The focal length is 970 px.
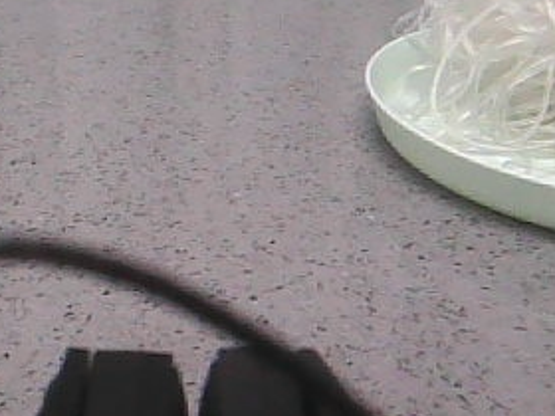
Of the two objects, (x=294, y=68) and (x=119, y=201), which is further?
(x=294, y=68)

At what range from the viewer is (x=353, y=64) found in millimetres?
458

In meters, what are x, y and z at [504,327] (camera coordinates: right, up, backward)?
(0.061, -0.032, -0.270)

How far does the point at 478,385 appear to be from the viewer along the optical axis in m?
0.247

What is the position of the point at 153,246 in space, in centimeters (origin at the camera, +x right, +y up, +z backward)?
(-3.8, -1.2, -29.6)

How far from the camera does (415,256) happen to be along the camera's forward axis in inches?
11.86

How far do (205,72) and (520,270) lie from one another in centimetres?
19.2

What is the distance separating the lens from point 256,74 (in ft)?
1.441

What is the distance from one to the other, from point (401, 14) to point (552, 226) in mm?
246

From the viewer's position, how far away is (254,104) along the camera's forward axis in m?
0.407

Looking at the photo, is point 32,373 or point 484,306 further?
point 484,306

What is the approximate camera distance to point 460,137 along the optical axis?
15.05 inches

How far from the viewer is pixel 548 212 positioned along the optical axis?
0.313 m

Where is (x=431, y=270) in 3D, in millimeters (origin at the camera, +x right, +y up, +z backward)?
(45, -19, -295)

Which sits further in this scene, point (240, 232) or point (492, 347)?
point (240, 232)

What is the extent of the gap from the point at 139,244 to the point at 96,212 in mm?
25

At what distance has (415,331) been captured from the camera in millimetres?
265

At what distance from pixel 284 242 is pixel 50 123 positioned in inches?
4.87

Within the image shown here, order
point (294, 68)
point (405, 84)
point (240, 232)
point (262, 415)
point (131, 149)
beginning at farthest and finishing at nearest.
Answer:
point (294, 68) > point (405, 84) > point (131, 149) > point (240, 232) > point (262, 415)

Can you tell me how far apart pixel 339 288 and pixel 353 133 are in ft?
0.376

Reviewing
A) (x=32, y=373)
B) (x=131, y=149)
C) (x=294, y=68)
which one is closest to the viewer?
(x=32, y=373)

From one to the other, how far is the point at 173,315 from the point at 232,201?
0.071 metres

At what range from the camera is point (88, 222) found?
30.7 cm
